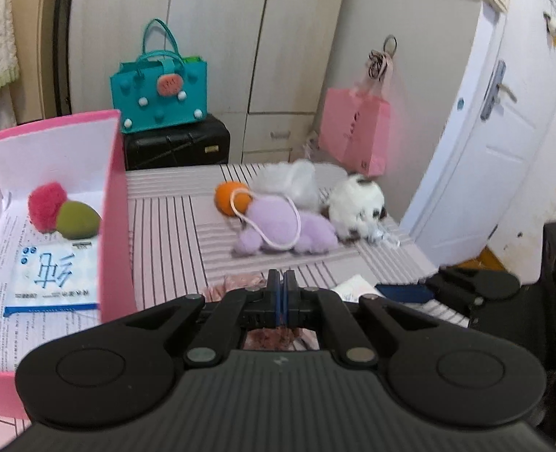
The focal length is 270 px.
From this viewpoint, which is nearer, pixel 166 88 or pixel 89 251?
pixel 89 251

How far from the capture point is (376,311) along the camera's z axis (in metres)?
0.084

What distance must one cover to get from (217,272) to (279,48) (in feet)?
3.257

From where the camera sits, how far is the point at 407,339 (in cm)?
6.4

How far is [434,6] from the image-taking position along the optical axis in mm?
518

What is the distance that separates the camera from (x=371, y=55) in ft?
2.516

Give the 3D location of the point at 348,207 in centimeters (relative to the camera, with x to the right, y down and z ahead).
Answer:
(7.9, -2.0, 29.7)

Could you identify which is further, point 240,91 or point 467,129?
point 240,91

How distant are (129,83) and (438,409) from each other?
0.851 meters

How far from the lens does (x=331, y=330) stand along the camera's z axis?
76 mm

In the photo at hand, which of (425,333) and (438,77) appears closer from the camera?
(425,333)

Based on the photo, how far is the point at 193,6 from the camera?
66.3 centimetres

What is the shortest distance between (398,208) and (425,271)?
1.980 feet

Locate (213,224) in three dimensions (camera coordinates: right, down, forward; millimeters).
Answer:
(-75, -2, 311)

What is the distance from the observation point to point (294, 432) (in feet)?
0.127

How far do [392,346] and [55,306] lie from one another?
249 mm

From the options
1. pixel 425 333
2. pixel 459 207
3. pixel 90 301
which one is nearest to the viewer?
pixel 425 333

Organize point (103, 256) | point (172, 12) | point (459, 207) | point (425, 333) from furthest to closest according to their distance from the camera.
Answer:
point (459, 207), point (172, 12), point (103, 256), point (425, 333)

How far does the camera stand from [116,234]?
17.3 centimetres

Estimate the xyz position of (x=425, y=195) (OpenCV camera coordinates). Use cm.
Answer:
(49.3, -9.7, 80.8)

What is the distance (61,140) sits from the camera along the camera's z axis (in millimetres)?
235

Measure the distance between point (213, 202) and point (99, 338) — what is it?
0.959 ft

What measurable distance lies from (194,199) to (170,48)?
745 mm
